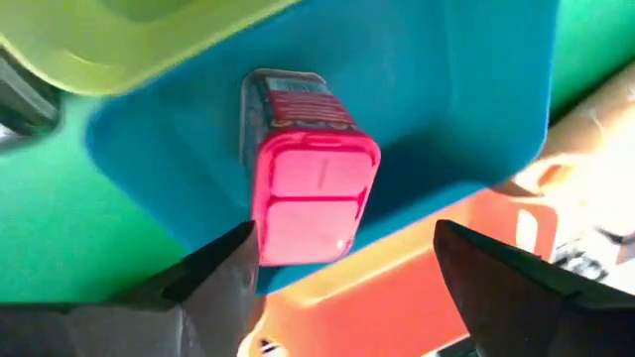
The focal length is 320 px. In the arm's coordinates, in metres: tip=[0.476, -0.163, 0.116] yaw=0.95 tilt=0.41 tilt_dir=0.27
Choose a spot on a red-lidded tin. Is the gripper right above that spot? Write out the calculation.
Red-lidded tin: pixel (310, 157)
Where the gripper would land: (325, 187)
Offset right in the image ≈ -0.006 m
Offset up in the image ≈ 0.015 m
Image right, in the arm's axes = (cos(yaw), sin(yaw)) = (cos(0.95), sin(0.95)) = (0.582, 0.813)
Image up, in the arm's axes = (-sin(yaw), cos(yaw)) = (-0.813, 0.582)
Move = offset right × image right + offset up × image up = -0.006 × (0.582, 0.813) + 0.015 × (-0.813, 0.582) = (-0.016, 0.004) m
Goal = tip + move = (0.476, -0.163) + (-0.016, 0.004) = (0.460, -0.159) m
Distance to move = √((-0.016)² + 0.004²) = 0.016 m
Lined up (within 0.02 m)? 0.016 < 0.02, so yes
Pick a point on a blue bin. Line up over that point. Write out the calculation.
Blue bin: pixel (433, 65)
Where the gripper would land: (325, 187)
Offset right in the image ≈ 0.098 m
Offset up in the image ≈ 0.021 m
Image right, in the arm's axes = (cos(yaw), sin(yaw)) = (cos(0.95), sin(0.95)) = (0.582, 0.813)
Image up, in the arm's axes = (-sin(yaw), cos(yaw)) = (-0.813, 0.582)
Move = offset right × image right + offset up × image up = 0.098 × (0.582, 0.813) + 0.021 × (-0.813, 0.582) = (0.040, 0.092) m
Goal = tip + move = (0.476, -0.163) + (0.040, 0.092) = (0.516, -0.071) m
Distance to move = √(0.040² + 0.092²) = 0.100 m
Lined up already (within 0.02 m)? 0.100 ≥ 0.02, so no
